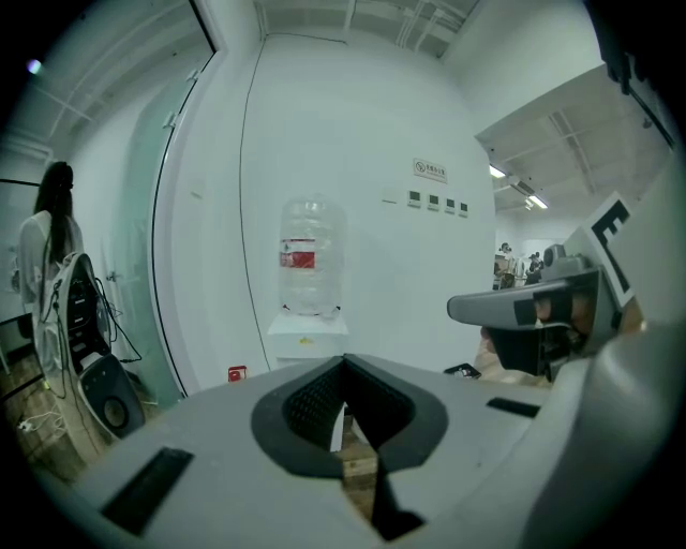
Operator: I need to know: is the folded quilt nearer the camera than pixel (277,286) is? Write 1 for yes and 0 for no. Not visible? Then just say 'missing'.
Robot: missing
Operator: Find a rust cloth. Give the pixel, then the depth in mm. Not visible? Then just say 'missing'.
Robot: missing
